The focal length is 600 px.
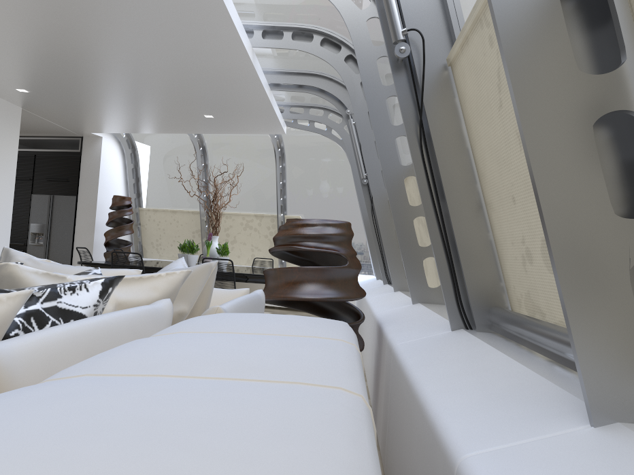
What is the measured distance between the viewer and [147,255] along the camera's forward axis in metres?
12.2

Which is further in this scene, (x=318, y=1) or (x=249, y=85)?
(x=249, y=85)

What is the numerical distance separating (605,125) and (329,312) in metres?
2.81

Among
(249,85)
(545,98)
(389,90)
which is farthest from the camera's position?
(249,85)

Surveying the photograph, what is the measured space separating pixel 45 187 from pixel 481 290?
10429 millimetres

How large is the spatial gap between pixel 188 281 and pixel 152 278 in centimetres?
29

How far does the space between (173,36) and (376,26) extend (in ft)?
6.14

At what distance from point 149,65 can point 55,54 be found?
95 centimetres

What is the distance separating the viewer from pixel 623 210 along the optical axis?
1273mm

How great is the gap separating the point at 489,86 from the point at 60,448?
201 cm

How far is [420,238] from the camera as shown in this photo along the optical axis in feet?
16.3

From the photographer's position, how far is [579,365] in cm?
118

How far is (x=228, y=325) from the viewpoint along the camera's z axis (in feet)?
4.36

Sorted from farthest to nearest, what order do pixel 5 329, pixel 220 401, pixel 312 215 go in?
pixel 312 215
pixel 5 329
pixel 220 401

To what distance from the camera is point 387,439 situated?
8.86 ft

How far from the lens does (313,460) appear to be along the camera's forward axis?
493mm

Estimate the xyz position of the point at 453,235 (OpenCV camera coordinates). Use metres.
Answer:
(0.62, -0.01, 2.73)

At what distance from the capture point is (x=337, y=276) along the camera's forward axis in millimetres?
3442

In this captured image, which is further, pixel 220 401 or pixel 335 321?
pixel 335 321

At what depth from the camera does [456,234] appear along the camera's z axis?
8.70 ft

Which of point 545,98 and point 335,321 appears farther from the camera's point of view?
point 335,321

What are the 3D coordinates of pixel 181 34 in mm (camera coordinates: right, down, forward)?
(-1202, -1812, 5345)

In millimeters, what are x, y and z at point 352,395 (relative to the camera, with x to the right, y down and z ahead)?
(46, 202, 774)
